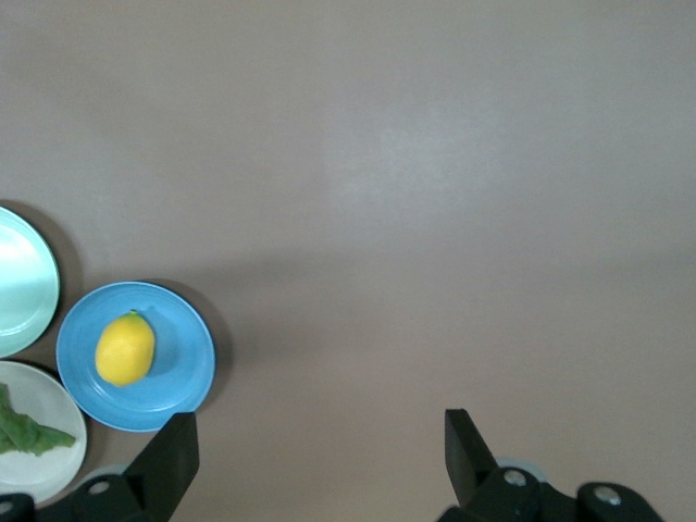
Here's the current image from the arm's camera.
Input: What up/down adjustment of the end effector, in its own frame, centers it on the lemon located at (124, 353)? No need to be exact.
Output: down 8 cm
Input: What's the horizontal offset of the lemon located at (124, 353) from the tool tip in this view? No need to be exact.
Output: left 25 cm
